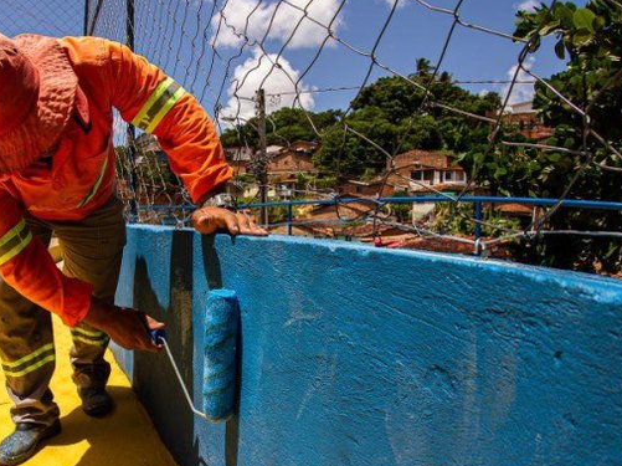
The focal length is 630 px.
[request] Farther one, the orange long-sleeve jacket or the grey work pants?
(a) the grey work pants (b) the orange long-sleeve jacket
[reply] a
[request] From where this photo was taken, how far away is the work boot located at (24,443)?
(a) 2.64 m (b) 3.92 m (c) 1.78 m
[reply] c
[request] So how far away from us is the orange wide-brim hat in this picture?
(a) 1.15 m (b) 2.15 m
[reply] a
